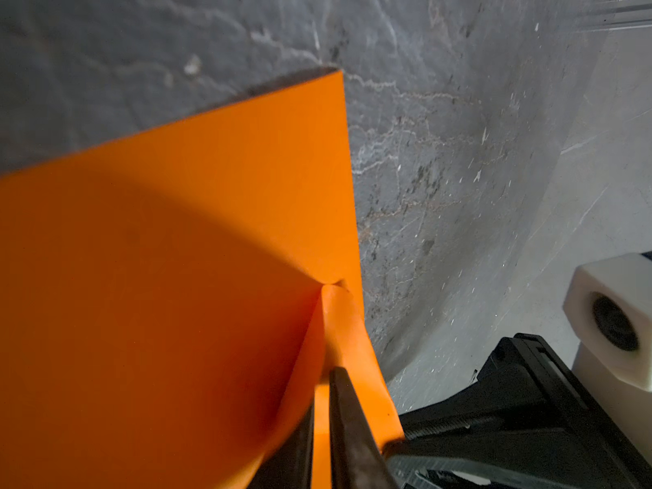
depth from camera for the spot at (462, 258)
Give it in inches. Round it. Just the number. 8
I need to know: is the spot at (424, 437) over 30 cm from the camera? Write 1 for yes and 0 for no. 0
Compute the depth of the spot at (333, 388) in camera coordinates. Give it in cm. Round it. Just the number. 9
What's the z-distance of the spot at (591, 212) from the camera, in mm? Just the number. 546
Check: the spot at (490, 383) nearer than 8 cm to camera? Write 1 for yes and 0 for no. 0
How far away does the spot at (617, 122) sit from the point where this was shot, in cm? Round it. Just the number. 52
